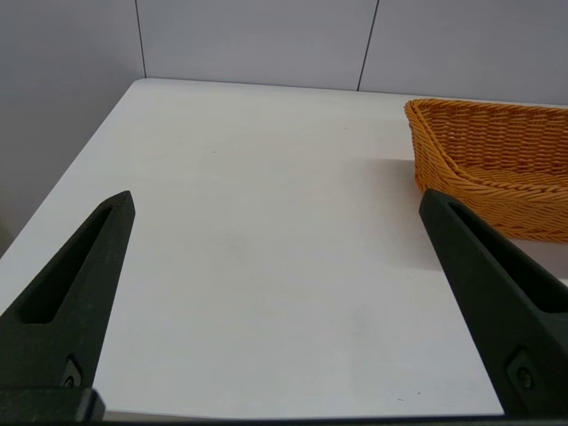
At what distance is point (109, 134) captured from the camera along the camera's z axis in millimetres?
517

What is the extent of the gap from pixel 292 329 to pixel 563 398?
26.0 centimetres

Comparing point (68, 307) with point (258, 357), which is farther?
point (258, 357)

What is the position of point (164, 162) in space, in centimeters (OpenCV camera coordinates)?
(-15.4, -6.5, 48.3)

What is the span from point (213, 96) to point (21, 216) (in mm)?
631

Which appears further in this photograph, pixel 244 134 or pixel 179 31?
pixel 179 31

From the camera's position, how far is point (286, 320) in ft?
1.063

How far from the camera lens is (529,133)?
0.522 metres

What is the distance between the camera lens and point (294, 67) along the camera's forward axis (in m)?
0.690

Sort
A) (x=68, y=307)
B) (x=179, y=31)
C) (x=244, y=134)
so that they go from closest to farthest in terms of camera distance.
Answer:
1. (x=68, y=307)
2. (x=244, y=134)
3. (x=179, y=31)

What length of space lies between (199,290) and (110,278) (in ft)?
0.821

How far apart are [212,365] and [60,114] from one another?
0.665 meters

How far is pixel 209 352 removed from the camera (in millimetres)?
292

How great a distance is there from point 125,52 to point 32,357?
0.707 meters

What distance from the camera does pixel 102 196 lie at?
16.48 inches

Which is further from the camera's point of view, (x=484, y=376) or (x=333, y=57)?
(x=333, y=57)

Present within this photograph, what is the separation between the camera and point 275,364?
0.293m

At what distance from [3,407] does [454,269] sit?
10.5 centimetres

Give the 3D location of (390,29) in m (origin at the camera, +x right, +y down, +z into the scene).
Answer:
(0.177, -0.308, 0.657)

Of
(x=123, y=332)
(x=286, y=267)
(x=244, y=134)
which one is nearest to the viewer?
(x=123, y=332)

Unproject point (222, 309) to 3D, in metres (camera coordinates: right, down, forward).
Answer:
(-0.053, 0.083, 0.324)

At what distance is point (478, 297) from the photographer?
9.7 centimetres

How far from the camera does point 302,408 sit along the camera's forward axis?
0.884 feet
